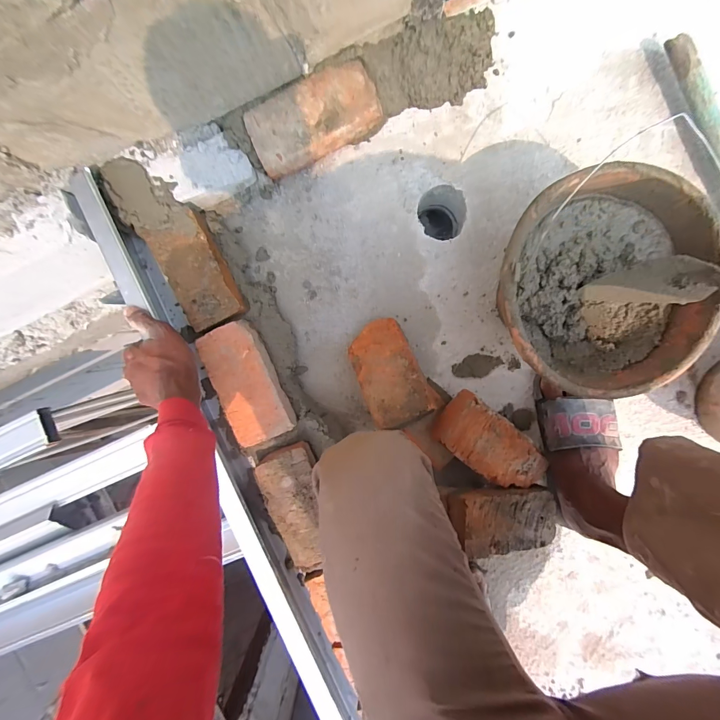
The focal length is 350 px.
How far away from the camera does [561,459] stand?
529mm

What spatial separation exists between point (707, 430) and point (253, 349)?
708mm

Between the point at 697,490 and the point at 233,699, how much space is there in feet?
8.46

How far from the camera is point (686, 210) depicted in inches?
15.43

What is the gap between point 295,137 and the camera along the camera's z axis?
49.9 cm

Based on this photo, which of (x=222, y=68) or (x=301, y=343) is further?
(x=301, y=343)

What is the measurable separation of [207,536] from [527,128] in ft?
2.26

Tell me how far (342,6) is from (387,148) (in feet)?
0.56

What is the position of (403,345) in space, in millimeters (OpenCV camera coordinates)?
(65, -22, 527)

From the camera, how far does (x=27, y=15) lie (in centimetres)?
30.4

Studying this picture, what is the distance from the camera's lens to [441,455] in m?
0.56

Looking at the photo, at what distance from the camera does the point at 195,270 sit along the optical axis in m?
0.51

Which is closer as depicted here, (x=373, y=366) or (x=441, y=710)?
(x=441, y=710)

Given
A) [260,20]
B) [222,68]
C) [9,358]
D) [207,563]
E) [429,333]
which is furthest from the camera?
[9,358]

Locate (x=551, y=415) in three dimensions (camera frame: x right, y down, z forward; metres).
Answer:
(0.295, 0.086, 0.543)

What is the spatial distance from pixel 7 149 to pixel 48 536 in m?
0.73

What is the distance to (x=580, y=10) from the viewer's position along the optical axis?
516 mm

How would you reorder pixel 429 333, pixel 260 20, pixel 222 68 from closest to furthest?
pixel 260 20, pixel 222 68, pixel 429 333

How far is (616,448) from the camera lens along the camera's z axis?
0.53 meters

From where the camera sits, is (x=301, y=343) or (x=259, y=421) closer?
(x=259, y=421)

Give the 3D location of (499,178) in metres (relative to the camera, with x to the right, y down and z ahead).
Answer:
(0.220, -0.287, 0.554)

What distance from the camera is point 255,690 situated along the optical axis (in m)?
2.12

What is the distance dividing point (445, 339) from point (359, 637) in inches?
16.25
